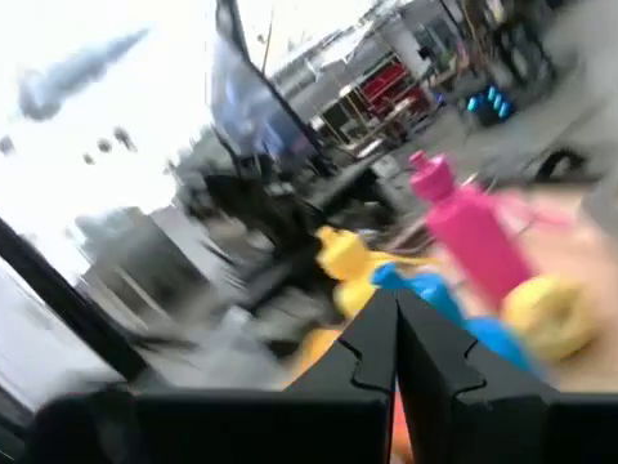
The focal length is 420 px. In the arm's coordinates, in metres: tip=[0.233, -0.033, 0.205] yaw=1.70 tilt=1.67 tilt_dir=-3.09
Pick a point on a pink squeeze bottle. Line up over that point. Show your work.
Pink squeeze bottle: at (470, 232)
Where the gripper would land: below the image
Error right in the image ≈ 0.049 m
Error up in the image ≈ 0.330 m
Image right, in the arm's axes = (cos(yaw), sin(yaw)) = (cos(1.70), sin(1.70)) = (-0.129, 0.992)
Image up, in the arm's axes = (-sin(yaw), cos(yaw)) = (-0.992, -0.129)
Move = error right · image right + error up · image up = 0.049 · (-0.129, 0.992) + 0.330 · (-0.992, -0.129) = (-0.334, 0.006) m
Target = tip + move = (0.233, -0.033) + (-0.334, 0.006) = (-0.101, -0.027) m
Distance to move = √((-0.334)² + 0.006²) = 0.334 m
Already lined up (within 0.02 m)? 0.334 ≥ 0.02, so no
